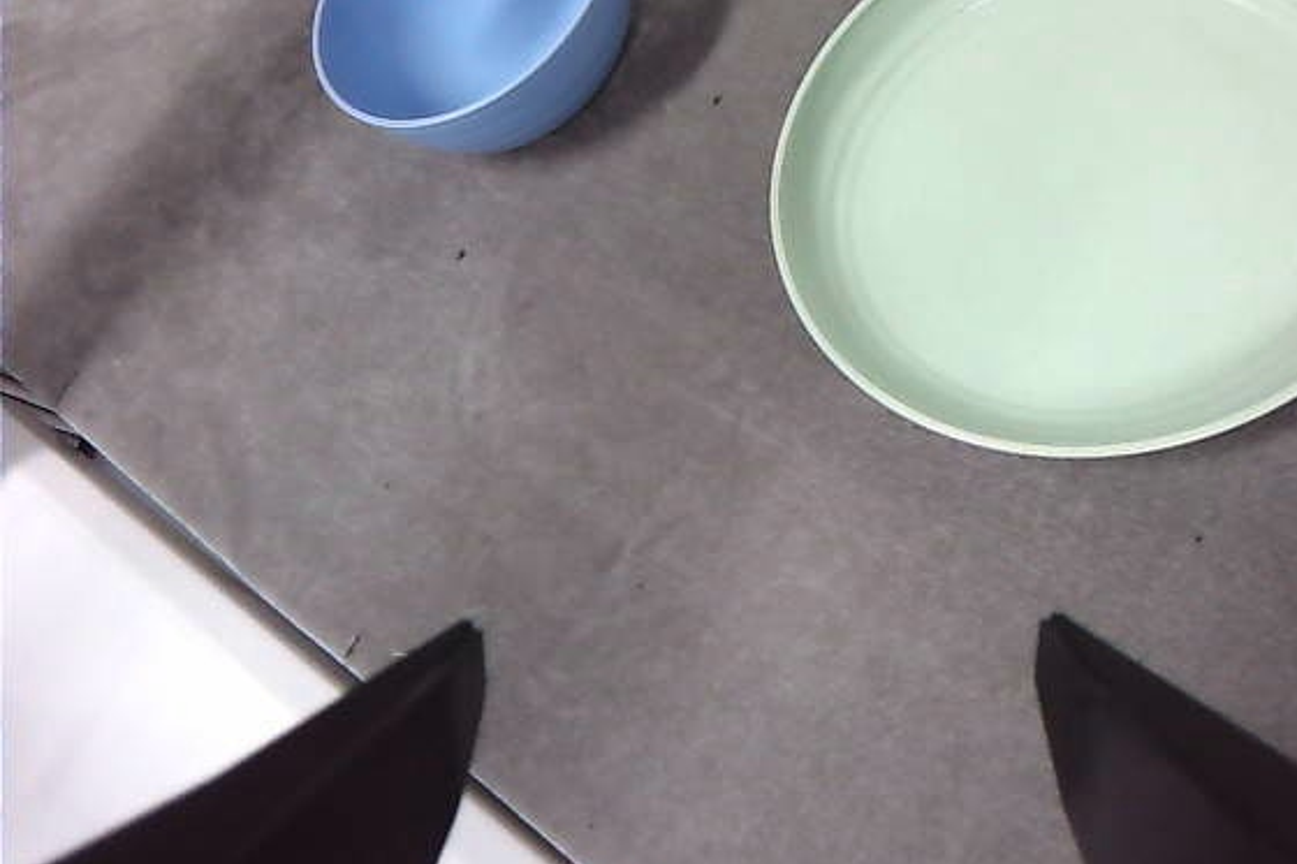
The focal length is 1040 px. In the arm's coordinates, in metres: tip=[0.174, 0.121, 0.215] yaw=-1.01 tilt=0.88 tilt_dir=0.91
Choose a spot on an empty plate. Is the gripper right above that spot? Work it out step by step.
Empty plate: pixel (1112, 163)
Where the gripper would land: (1030, 795)
Error right in the image ≈ 0.049 m
Error up in the image ≈ 0.192 m
Image right, in the arm's axes = (cos(yaw), sin(yaw)) = (cos(-1.01), sin(-1.01)) = (0.532, -0.847)
Image up, in the arm's axes = (-sin(yaw), cos(yaw)) = (0.847, 0.532)
Move = error right * image right + error up * image up = 0.049 * (0.532, -0.847) + 0.192 * (0.847, 0.532) = (0.189, 0.061) m
Goal = tip + move = (0.174, 0.121) + (0.189, 0.061) = (0.363, 0.182) m
Length of the move = sqrt(0.189^2 + 0.061^2) = 0.199 m
Lined up (within 0.02 m)? 0.199 >= 0.02, so no
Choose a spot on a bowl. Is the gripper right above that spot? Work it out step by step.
Bowl: pixel (475, 1)
Where the gripper would land: (1030, 795)
Error right in the image ≈ -0.203 m
Error up in the image ≈ 0.334 m
Image right, in the arm's axes = (cos(yaw), sin(yaw)) = (cos(-1.01), sin(-1.01)) = (0.532, -0.847)
Image up, in the arm's axes = (-sin(yaw), cos(yaw)) = (0.847, 0.532)
Move = error right * image right + error up * image up = -0.203 * (0.532, -0.847) + 0.334 * (0.847, 0.532) = (0.175, 0.350) m
Goal = tip + move = (0.174, 0.121) + (0.175, 0.350) = (0.349, 0.471) m
Length of the move = sqrt(0.175^2 + 0.350^2) = 0.391 m
Lined up (within 0.02 m)? 0.391 >= 0.02, so no
